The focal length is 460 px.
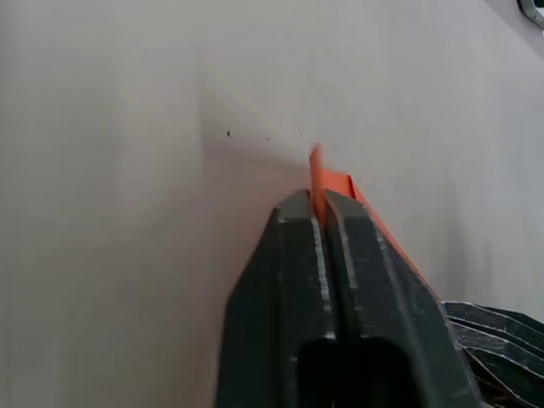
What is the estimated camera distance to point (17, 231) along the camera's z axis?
75mm

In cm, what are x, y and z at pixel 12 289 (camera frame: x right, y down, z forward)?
(-4.1, 1.3, 7.4)

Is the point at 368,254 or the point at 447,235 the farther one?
the point at 447,235

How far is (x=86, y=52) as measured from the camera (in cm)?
8.8

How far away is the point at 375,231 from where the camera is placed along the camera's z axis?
2.97 inches

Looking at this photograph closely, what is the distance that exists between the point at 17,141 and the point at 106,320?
34mm

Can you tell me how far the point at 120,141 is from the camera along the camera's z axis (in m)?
0.09

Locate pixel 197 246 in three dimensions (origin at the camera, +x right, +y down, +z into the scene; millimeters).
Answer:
(-16, 9, 99)

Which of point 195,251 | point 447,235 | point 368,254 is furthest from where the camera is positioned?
point 447,235

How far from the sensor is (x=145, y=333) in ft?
0.28

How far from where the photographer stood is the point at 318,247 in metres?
0.07

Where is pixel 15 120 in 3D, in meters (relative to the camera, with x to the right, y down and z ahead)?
(-0.043, -0.014, 0.077)

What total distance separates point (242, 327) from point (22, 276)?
38 mm

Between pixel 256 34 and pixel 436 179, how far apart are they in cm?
11.6

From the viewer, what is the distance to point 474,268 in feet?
0.72

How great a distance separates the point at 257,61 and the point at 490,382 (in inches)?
4.59

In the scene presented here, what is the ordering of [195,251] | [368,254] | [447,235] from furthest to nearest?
[447,235] > [195,251] > [368,254]

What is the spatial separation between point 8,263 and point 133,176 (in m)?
0.03

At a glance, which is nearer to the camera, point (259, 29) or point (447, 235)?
point (259, 29)

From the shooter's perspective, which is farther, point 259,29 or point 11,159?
point 259,29

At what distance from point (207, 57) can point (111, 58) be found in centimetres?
2.6

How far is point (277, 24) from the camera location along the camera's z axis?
13.4 centimetres

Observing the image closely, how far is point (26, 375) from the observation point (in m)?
0.07
